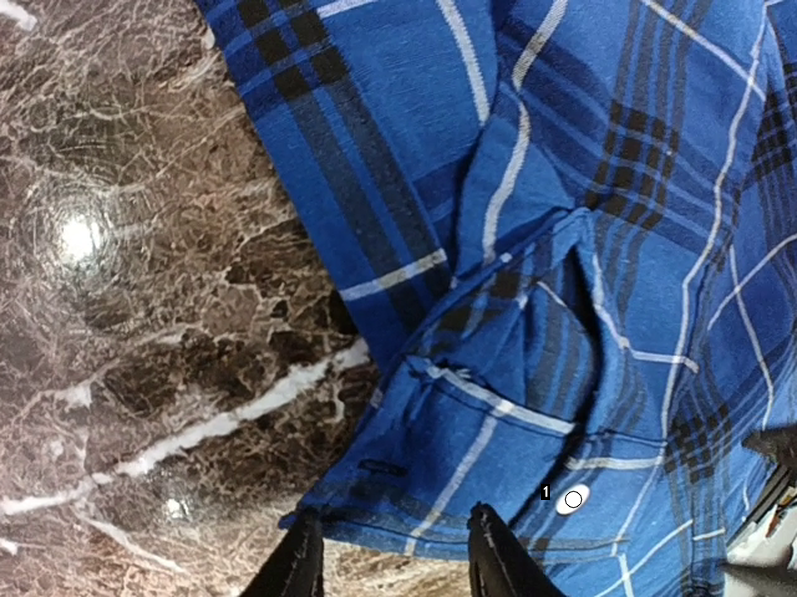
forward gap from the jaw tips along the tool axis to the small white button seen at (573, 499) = 2.1cm
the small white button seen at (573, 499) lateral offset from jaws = 5.8cm right
